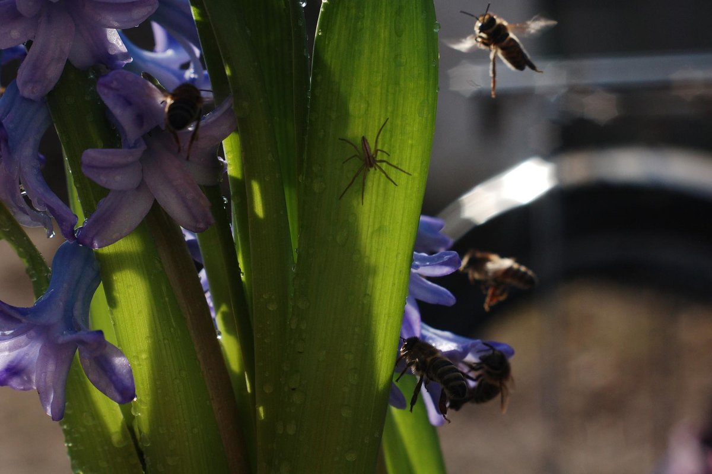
In the real world, how wide is the spider?

1.4 centimeters

Q: distance between the spider at (369, 161) and the bee at (180, 109)?

3.3 centimeters

How wide does the bee at (180, 109) measure?

0.7 centimeters

Could you tell me the width of the blue flower petal at (174, 185)?

0.7 centimeters

Give me the longest visible dimension of the blue flower petal at (174, 185).

1.8 centimeters

The length of the bee at (180, 109) is what?

1.5 centimeters

How much distance separates the camera from the blue flower petal at (174, 185)?

18.4 centimeters

